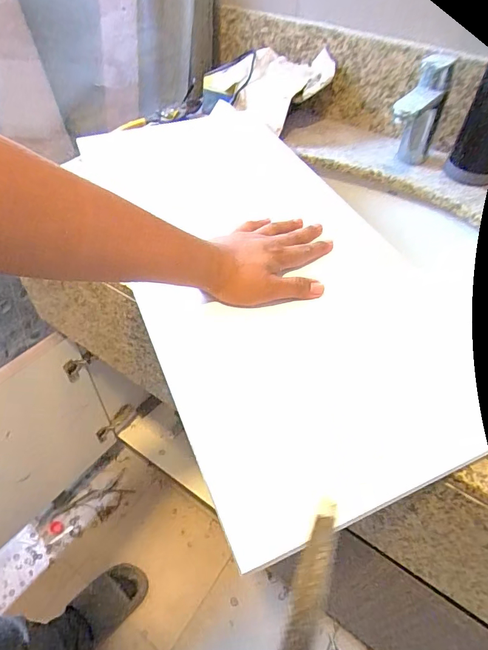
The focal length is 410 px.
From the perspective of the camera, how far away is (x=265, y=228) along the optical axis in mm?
485

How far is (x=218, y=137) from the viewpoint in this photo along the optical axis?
29.31 inches

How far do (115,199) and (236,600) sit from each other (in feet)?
3.45

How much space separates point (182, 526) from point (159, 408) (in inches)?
12.86

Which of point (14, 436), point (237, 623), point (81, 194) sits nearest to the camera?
point (81, 194)

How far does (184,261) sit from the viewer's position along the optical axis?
366 millimetres

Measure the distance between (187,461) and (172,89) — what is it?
93.8cm

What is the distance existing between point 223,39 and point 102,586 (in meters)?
1.28

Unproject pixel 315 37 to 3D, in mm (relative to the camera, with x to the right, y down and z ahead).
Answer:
(132, -530, 760)

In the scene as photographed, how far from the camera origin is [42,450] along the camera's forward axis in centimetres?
92.7

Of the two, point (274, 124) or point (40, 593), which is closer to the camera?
point (274, 124)

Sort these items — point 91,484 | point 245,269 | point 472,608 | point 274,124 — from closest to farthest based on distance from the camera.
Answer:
point 245,269
point 472,608
point 274,124
point 91,484

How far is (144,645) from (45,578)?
30.0cm

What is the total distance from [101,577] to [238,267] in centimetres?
99.2

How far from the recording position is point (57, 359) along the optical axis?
32.36 inches

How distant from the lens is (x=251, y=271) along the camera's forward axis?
0.41 meters

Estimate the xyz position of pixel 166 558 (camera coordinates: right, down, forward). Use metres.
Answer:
(-0.204, 0.614, 1.087)

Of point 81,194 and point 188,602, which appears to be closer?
point 81,194

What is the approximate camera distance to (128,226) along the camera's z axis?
330mm

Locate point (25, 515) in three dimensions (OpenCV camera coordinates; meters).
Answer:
(-0.529, 0.462, 0.999)

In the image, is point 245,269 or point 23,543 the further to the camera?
point 23,543

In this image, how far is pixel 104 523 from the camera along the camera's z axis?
44.93 inches

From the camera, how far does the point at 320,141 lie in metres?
0.82
